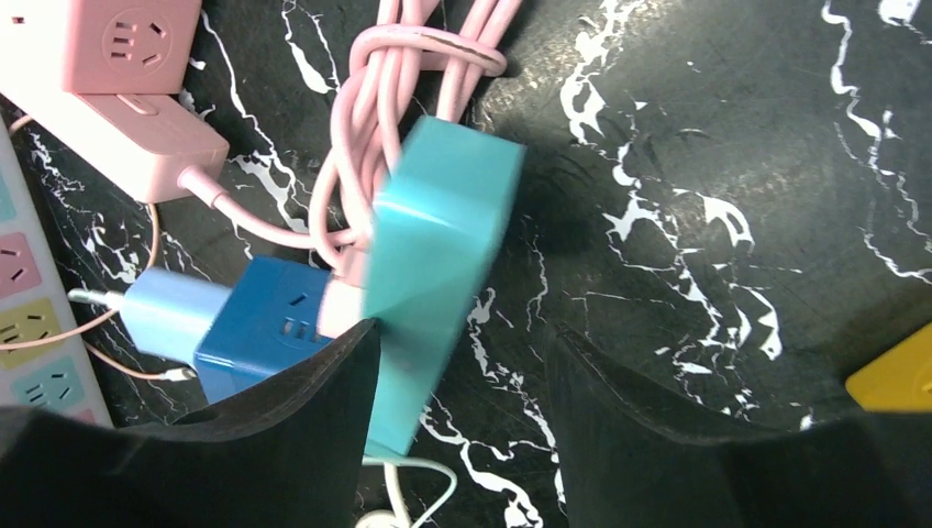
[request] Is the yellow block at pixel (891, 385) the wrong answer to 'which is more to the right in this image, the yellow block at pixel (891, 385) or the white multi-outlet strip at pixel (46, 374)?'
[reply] no
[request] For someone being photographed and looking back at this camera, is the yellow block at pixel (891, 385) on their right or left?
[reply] left
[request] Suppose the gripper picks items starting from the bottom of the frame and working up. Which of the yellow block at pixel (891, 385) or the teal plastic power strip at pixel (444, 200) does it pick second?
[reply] the teal plastic power strip
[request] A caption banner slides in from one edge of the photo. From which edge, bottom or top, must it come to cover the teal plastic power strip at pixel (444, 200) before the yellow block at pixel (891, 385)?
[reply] top
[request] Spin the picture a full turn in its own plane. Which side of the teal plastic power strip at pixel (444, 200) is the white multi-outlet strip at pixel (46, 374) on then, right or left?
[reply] left
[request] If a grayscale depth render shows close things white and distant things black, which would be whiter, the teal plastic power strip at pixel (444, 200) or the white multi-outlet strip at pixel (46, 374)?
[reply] the teal plastic power strip
